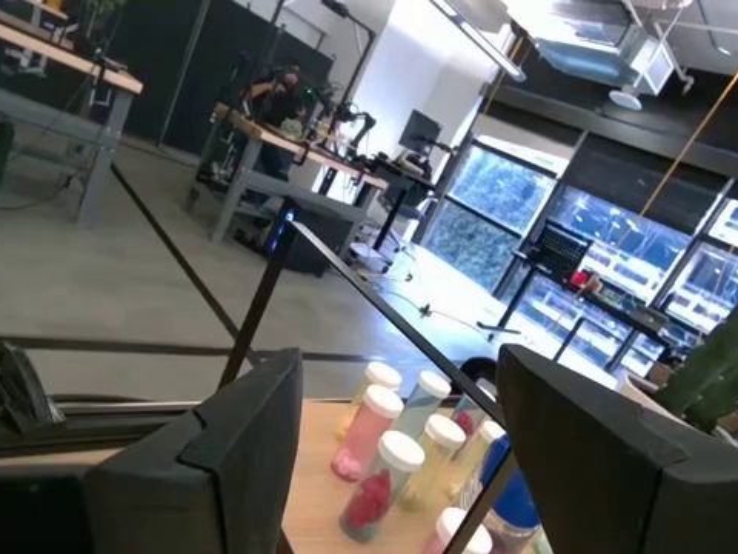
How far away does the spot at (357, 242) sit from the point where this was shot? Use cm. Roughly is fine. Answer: approximately 454 centimeters
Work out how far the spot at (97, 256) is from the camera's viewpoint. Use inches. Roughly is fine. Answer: approximately 97 inches
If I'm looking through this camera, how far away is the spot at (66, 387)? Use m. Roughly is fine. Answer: approximately 1.54 meters
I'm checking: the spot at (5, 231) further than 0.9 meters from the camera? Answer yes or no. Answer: yes
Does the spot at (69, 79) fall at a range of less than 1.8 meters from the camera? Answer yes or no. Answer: no
